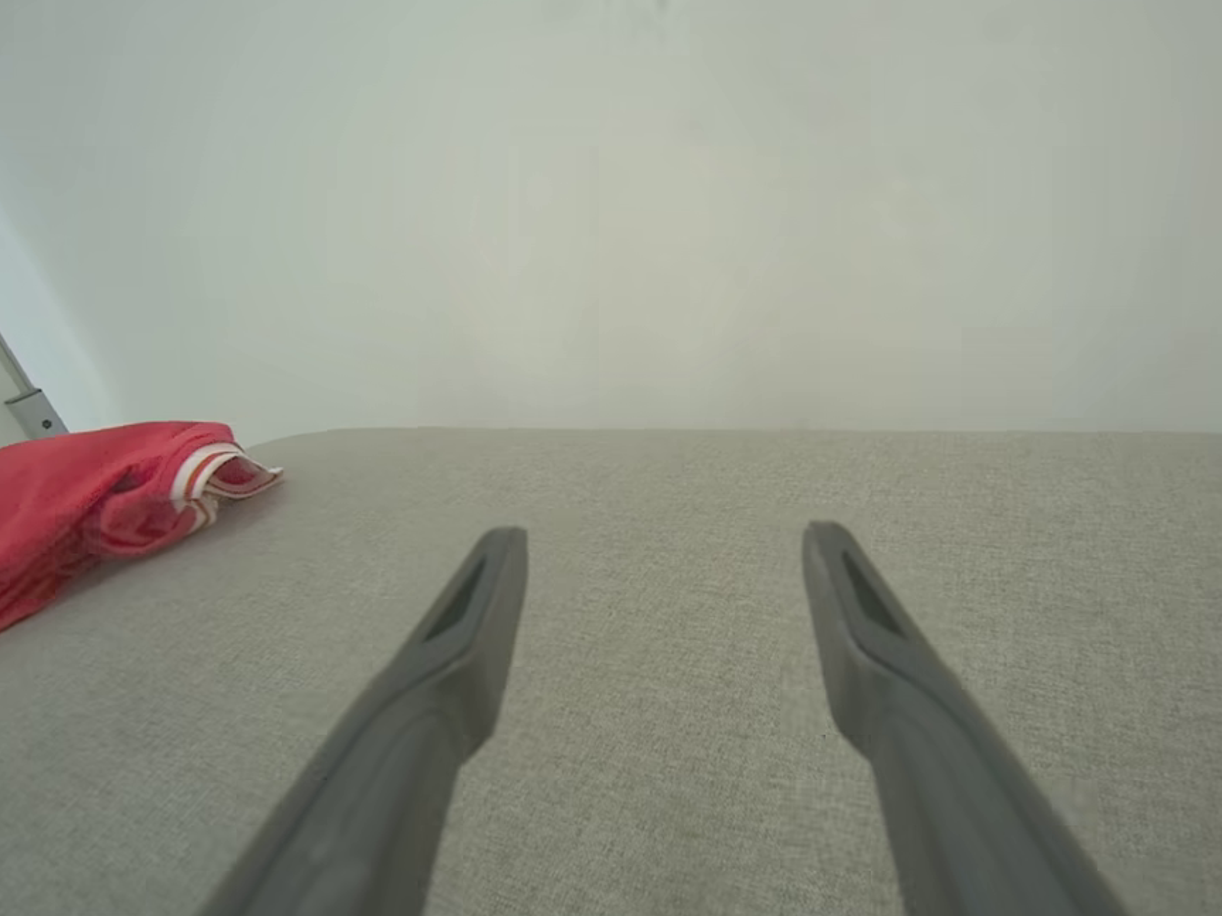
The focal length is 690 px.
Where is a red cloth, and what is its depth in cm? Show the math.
Pixel: (82, 497)
Edges: (12, 445), (78, 573)
Apparent size = √((78 - 12)² + (573 - 445)²) = 144 px
Real size ≈ 7.7 cm
Depth = focal length · real size / apparent size = 690 · 7.7 / 144 = 36.9 cm
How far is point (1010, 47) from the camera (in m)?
0.394
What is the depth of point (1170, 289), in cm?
42.1
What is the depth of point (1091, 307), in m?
0.443
